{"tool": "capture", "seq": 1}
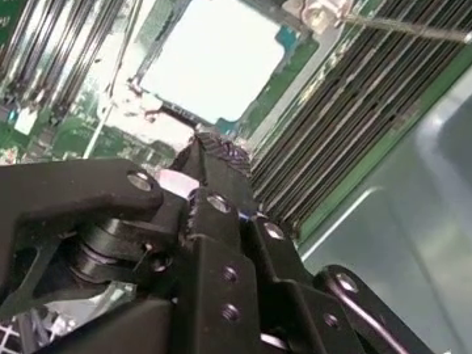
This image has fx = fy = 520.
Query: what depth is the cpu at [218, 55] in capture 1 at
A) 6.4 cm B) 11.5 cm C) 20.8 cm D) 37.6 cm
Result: C
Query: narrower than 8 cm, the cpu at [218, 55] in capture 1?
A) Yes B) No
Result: A
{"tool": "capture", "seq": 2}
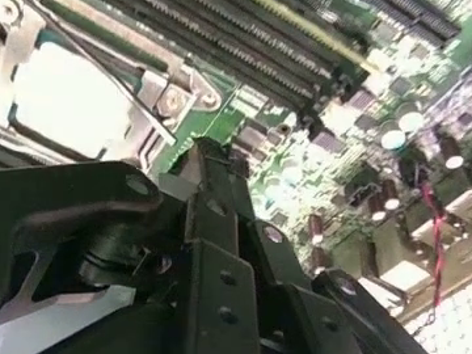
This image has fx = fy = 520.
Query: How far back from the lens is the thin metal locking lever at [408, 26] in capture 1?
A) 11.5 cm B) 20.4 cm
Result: B
